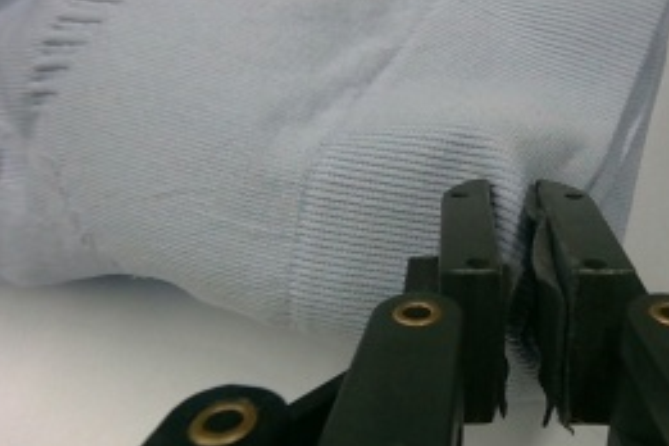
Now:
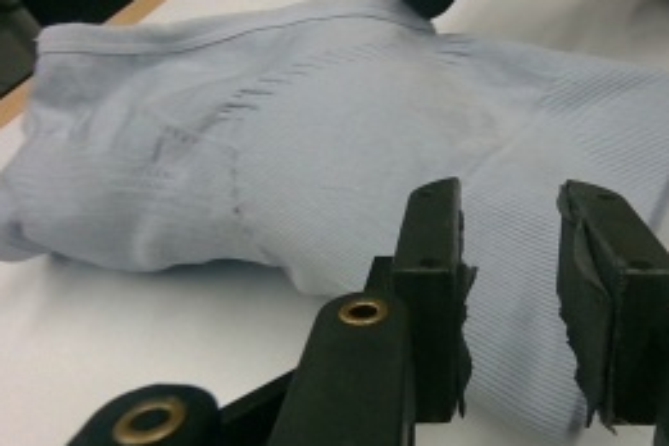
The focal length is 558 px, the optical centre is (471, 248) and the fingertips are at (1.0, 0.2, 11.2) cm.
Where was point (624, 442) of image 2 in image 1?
[581, 441]
